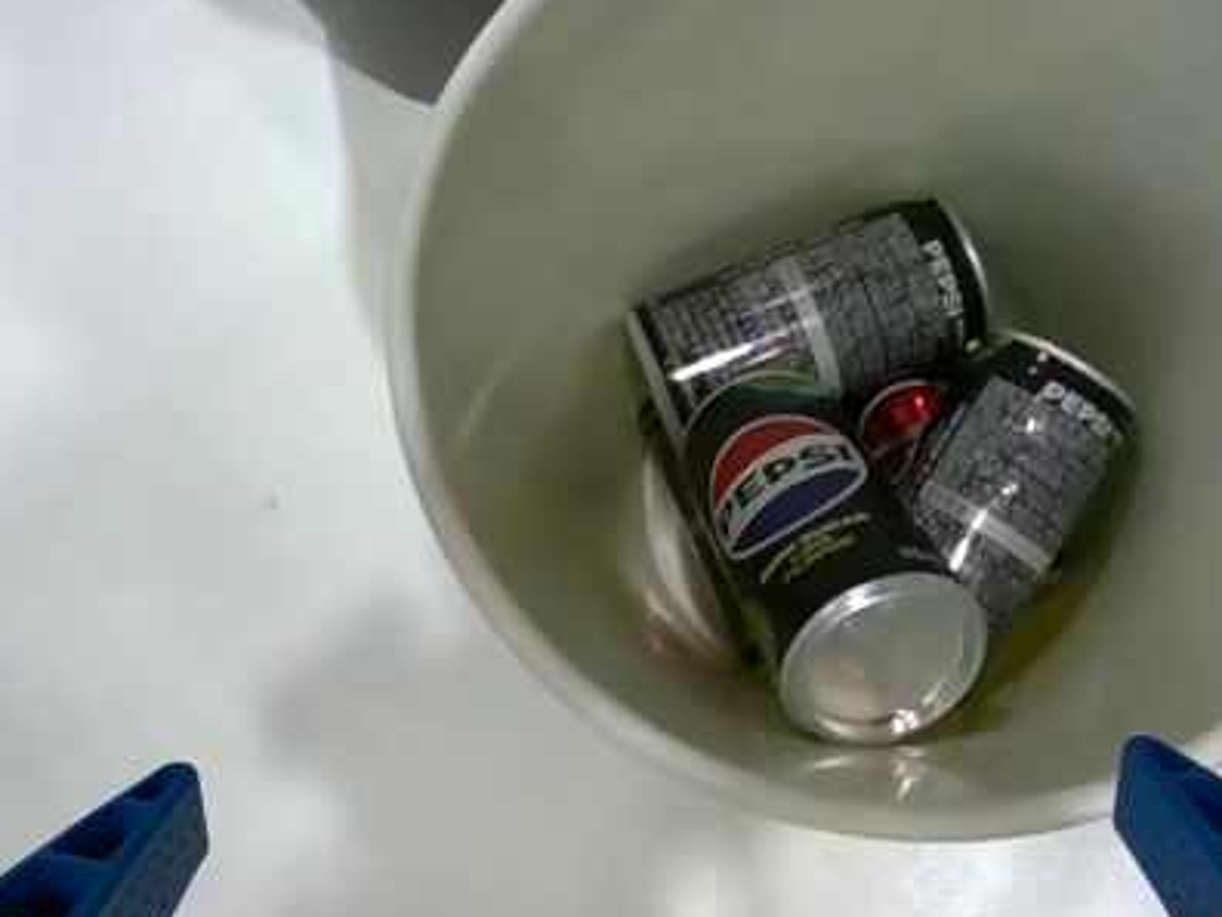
<question>Determine the physical width of the can located at (843,603). In centimeters, please.</question>
<answer>4.7 centimeters</answer>
<question>Range to the can located at (843,603)? In centimeters, please.</question>
<answer>27.8 centimeters</answer>
